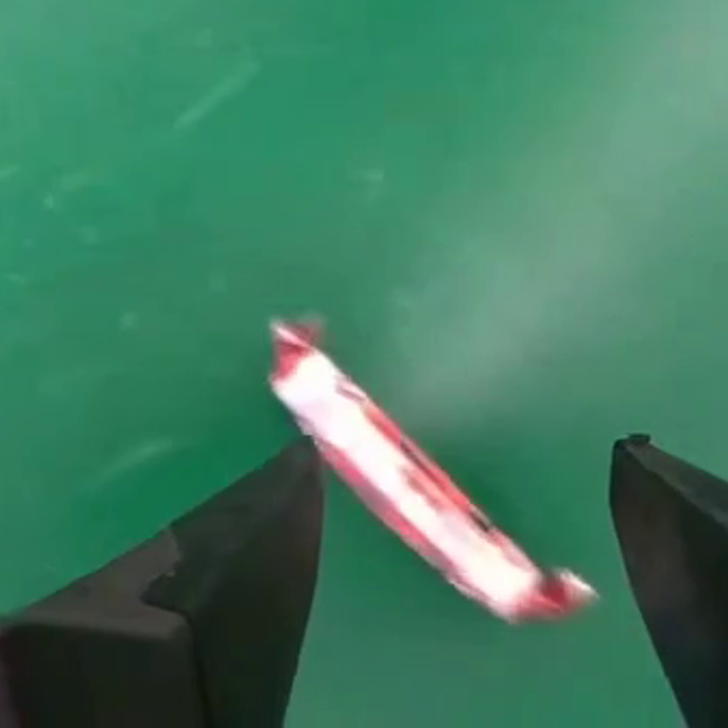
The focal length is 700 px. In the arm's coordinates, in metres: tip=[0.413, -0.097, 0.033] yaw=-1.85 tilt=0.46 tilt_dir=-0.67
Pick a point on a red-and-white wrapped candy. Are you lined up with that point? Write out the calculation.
Red-and-white wrapped candy: pixel (412, 477)
Spot straight below the gripper: (435, 456)
Offset right in the image ≈ -0.004 m
Offset up in the image ≈ -0.003 m
Image right, in the arm's axes = (cos(yaw), sin(yaw)) = (cos(-1.85), sin(-1.85)) = (-0.276, -0.961)
Image up, in the arm's axes = (-sin(yaw), cos(yaw)) = (0.961, -0.276)
Move = offset right * image right + offset up * image up = -0.004 * (-0.276, -0.961) + (-0.003) * (0.961, -0.276) = (-0.002, 0.005) m
Goal = tip + move = (0.413, -0.097) + (-0.002, 0.005) = (0.411, -0.092) m
Length of the move = sqrt((-0.002)^2 + 0.005^2) = 0.005 m
Lined up (within 0.02 m)? 0.005 < 0.02, so yes
